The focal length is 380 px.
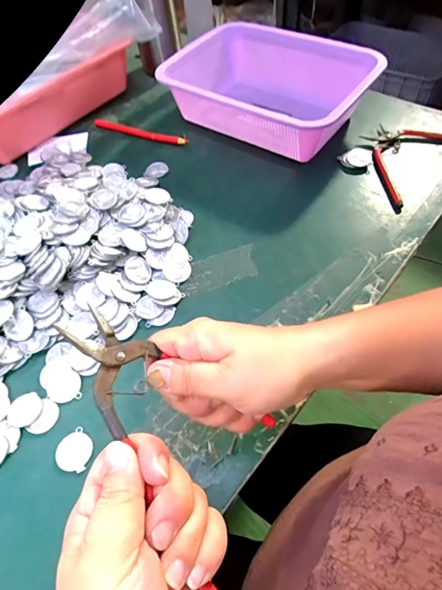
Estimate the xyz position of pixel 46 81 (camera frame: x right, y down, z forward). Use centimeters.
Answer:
(-23.3, -28.5, 50.2)

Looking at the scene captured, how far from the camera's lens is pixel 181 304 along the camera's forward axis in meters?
0.382

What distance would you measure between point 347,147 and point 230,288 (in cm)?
26.9

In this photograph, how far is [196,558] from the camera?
17.3cm

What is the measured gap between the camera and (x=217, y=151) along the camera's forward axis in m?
0.513

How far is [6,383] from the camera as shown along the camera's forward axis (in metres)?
0.346

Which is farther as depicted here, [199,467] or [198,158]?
[198,158]

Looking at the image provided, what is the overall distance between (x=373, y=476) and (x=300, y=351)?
8.1cm

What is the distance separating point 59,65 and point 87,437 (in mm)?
471

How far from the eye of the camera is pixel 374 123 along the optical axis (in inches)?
19.82

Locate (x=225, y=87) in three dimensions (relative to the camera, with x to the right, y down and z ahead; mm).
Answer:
(7, -328, 593)

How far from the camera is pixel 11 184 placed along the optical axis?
1.656ft

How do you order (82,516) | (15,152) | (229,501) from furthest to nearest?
(15,152)
(229,501)
(82,516)

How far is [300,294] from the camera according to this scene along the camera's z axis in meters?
0.377

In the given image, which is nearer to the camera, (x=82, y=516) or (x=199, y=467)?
(x=82, y=516)

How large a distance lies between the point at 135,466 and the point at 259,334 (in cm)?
10.0

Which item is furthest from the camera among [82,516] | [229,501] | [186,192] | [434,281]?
[434,281]

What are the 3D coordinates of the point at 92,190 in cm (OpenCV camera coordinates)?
(-14.6, -11.8, 42.7)

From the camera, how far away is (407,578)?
0.530ft

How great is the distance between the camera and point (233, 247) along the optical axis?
16.36 inches

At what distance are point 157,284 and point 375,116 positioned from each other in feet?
1.253

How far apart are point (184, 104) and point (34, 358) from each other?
376 mm
